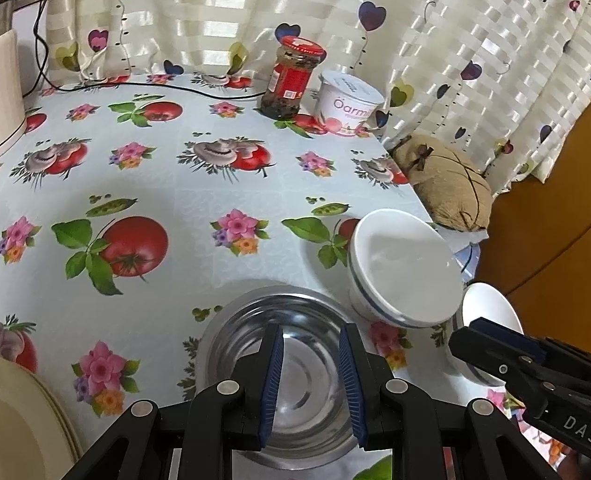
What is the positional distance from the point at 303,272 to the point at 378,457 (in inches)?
7.20

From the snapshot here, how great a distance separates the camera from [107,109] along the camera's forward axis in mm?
347

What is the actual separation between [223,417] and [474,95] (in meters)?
0.882

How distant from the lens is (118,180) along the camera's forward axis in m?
0.270

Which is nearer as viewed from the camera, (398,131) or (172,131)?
(172,131)

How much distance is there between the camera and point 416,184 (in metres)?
0.626

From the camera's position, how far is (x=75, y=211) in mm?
230

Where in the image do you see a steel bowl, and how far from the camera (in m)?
[297, 380], 0.204 m

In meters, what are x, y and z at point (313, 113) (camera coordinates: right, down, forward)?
(0.030, -0.227, 0.479)

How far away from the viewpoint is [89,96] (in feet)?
1.177

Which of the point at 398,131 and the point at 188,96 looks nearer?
the point at 188,96

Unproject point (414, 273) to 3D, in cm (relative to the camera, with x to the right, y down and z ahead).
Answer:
(11.6, 3.1, 26.2)

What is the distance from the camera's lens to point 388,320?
199 millimetres

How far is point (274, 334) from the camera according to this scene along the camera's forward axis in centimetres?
10.5

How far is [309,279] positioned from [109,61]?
52.4 cm

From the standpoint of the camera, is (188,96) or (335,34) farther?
(335,34)

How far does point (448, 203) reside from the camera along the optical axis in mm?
575

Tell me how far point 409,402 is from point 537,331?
1.034 metres
